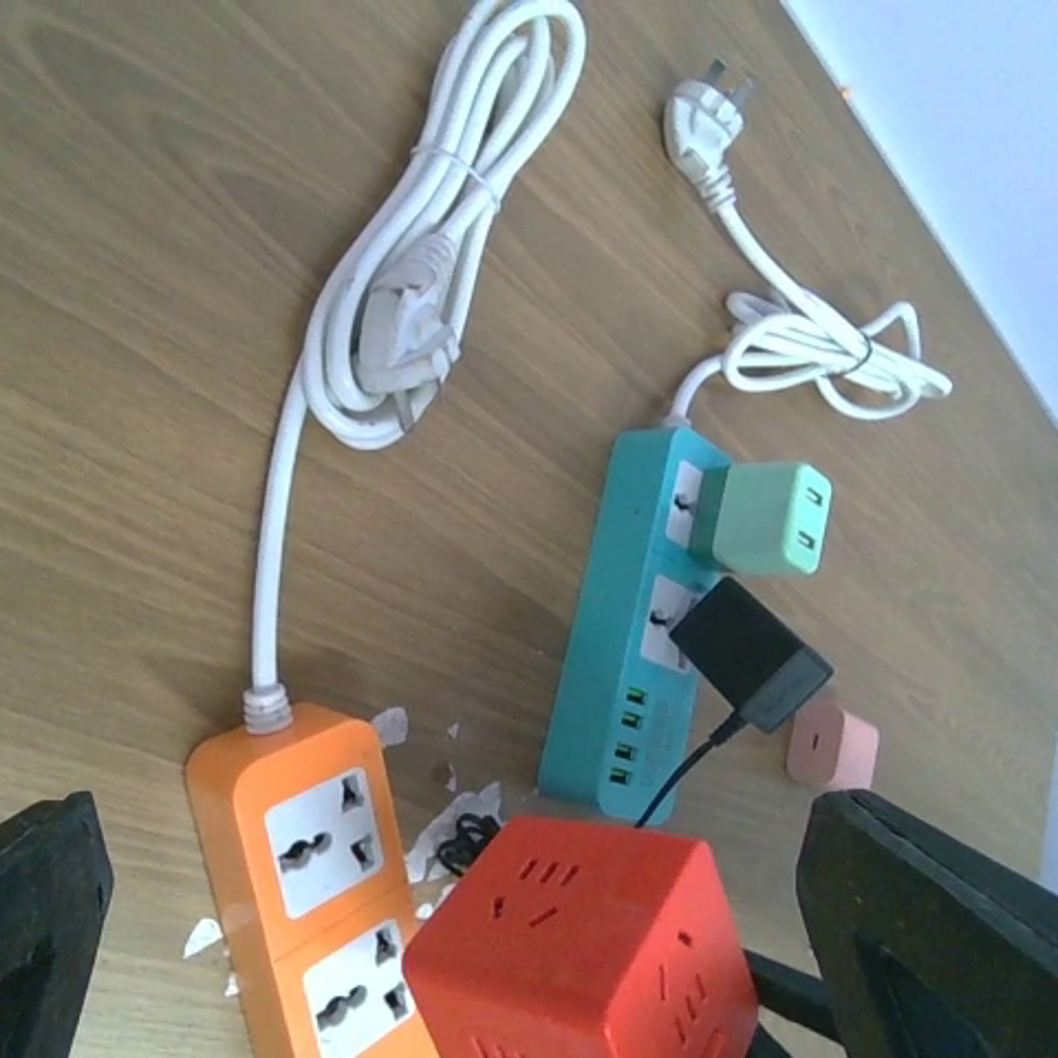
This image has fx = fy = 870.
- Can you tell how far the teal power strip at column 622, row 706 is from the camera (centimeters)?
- Maybe 33.0 cm.
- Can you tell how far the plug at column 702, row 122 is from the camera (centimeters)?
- Maybe 37.8 cm.
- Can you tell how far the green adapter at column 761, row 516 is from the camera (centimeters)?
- Maybe 33.2 cm.
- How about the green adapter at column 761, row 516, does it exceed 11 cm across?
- nope
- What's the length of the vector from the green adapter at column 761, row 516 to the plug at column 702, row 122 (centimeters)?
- The distance is about 18.1 cm.
